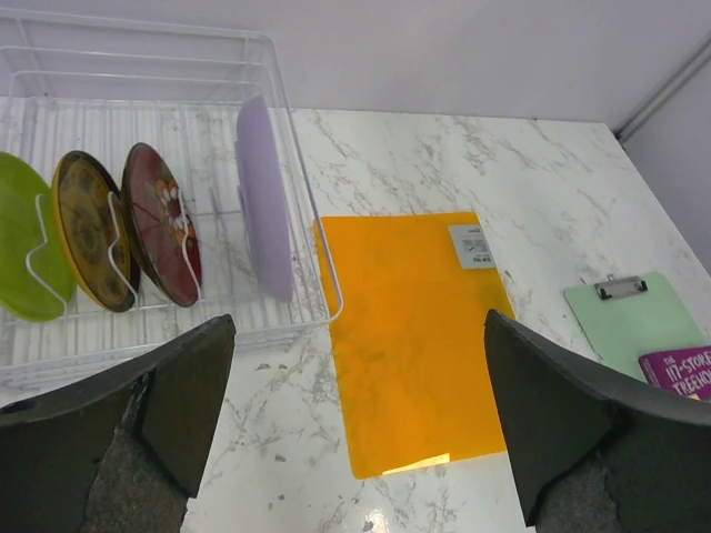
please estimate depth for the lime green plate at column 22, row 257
354 mm.

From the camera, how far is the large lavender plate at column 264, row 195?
About 339 mm from the camera.

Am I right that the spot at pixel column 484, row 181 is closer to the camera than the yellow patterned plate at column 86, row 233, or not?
No

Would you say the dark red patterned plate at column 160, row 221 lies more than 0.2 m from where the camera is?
Yes

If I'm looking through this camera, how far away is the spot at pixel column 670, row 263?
Estimated at 722 mm.

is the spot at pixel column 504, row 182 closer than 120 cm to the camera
Yes

